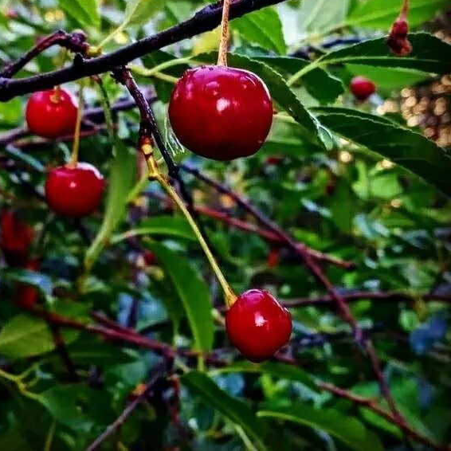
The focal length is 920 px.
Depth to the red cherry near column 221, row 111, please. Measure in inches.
About 6.4 inches

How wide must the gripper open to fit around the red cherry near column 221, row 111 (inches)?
About 0.7 inches

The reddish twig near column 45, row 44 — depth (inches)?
About 7.3 inches

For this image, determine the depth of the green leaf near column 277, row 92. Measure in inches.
About 7.1 inches

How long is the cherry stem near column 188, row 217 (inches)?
About 1.3 inches

